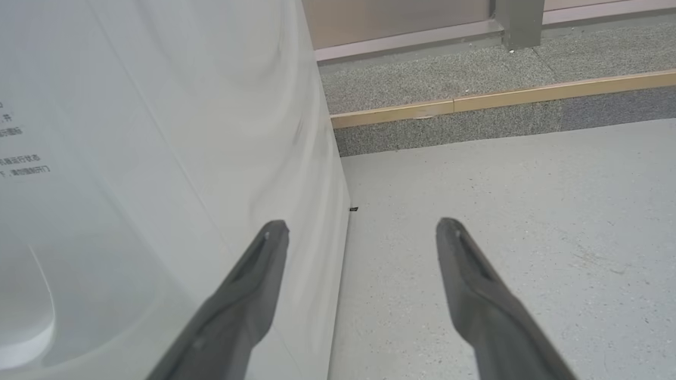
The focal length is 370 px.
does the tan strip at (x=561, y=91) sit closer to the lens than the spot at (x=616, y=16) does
yes
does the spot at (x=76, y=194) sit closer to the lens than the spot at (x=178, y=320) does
yes
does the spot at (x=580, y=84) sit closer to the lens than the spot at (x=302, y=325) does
no
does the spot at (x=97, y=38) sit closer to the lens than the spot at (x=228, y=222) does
yes
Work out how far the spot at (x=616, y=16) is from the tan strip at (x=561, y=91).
approximately 380mm
